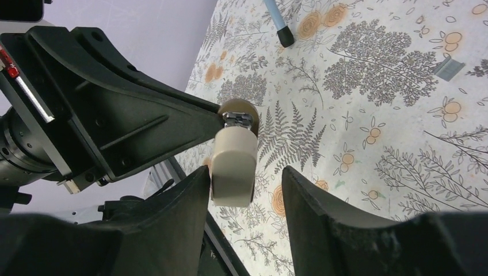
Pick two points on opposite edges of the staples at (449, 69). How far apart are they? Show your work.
Physical span ≈ 1.5 cm
Edge pixels: (442, 62), (455, 75)
Apparent span = √((455 − 442)² + (75 − 62)²) = 18 px
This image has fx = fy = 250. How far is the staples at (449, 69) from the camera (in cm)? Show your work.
Distance = focal length × physical span / apparent span = 250 × 1.5 / 18 = 20.8 cm
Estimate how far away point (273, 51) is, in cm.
39.4
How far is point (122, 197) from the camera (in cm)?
45.4
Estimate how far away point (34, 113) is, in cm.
14.4
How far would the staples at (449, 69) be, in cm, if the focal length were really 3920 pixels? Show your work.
Distance = focal length × physical span / apparent span = 3920 × 1.5 / 18 = 326.7 cm
